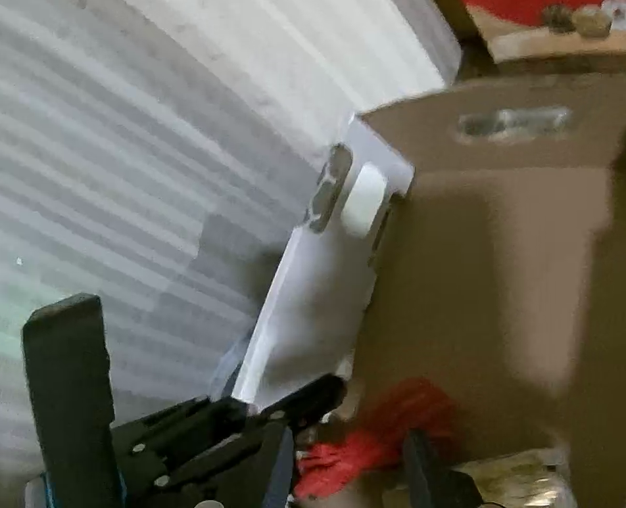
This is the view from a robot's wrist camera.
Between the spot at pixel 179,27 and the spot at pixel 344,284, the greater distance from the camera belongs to the spot at pixel 179,27.
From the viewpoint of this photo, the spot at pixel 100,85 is 11.9 inches away.
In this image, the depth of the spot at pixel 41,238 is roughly 13.4 inches.
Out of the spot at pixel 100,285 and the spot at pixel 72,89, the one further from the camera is the spot at pixel 100,285.
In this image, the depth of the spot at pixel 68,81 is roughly 11.3 inches.
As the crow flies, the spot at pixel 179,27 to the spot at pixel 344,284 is 9.3 inches.
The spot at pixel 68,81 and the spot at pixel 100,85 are 1.2 inches apart.
